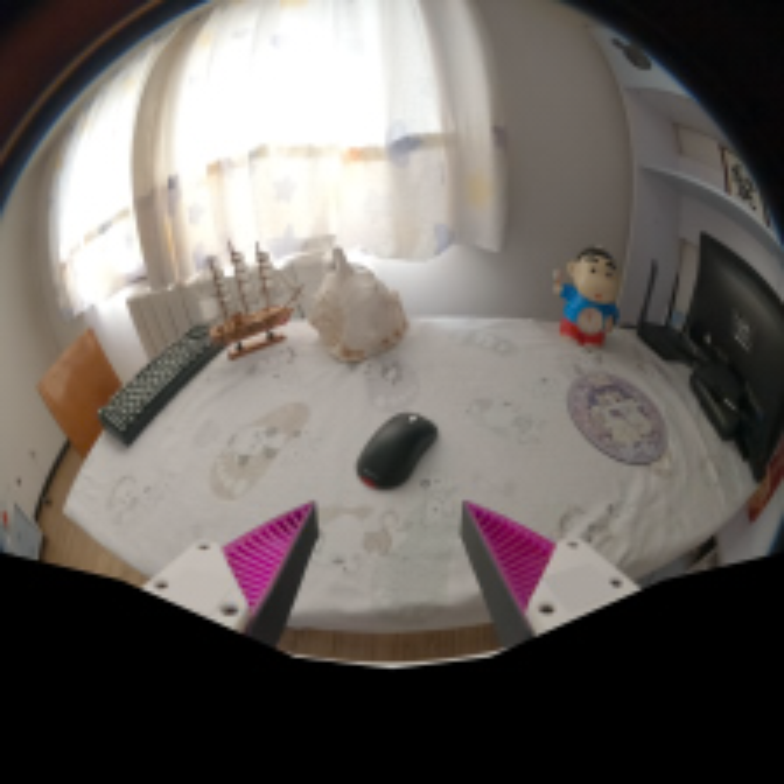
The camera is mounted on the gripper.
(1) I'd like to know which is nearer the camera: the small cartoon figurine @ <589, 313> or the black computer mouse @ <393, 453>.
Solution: The black computer mouse is nearer.
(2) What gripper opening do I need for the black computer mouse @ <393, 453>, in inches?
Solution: Just about 2.2 in.
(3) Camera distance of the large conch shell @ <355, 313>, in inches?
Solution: 20.6 in or so.
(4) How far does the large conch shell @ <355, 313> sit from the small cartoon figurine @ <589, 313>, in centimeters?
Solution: Roughly 48.9 cm.
